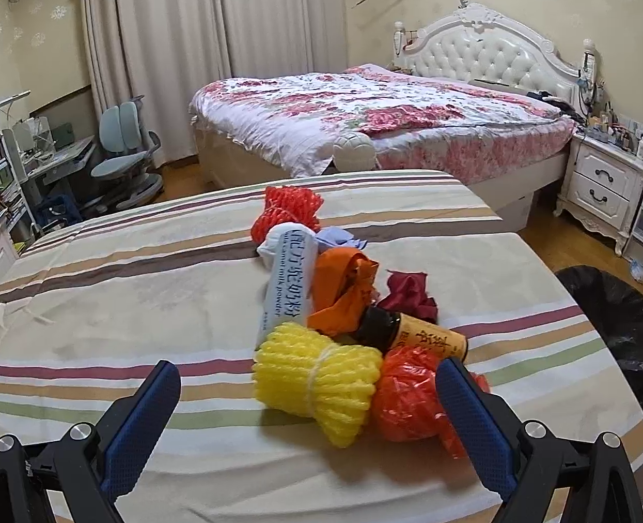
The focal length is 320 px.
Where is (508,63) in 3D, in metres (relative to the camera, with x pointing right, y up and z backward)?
(1.369, 1.443, -1.665)

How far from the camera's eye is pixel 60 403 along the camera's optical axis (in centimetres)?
16.6

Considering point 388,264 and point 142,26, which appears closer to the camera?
point 388,264

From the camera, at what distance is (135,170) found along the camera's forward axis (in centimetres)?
211.9

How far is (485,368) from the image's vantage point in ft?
0.608

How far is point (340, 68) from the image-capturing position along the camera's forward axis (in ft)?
9.477

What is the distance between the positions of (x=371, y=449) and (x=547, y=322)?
18.0 centimetres

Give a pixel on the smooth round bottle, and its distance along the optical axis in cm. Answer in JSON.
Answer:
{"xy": [417, 337], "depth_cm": 17.7}

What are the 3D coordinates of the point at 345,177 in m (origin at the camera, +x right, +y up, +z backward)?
(0.036, 0.123, -0.457)

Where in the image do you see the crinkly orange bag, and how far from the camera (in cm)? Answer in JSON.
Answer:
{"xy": [409, 402], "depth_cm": 13.3}

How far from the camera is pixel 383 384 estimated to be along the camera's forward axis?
0.144 m

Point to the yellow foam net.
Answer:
(318, 390)

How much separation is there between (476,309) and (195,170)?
2.668m

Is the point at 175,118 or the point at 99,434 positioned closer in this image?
the point at 99,434

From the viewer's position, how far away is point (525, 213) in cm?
140.2

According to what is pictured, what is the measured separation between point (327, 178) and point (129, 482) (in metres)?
0.443

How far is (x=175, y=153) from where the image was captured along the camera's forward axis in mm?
2521

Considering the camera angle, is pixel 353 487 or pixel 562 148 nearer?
pixel 353 487

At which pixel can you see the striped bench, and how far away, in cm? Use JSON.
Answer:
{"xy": [107, 301], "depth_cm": 26.4}

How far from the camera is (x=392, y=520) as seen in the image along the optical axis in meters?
0.116

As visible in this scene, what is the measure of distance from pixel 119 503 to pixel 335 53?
352.2cm
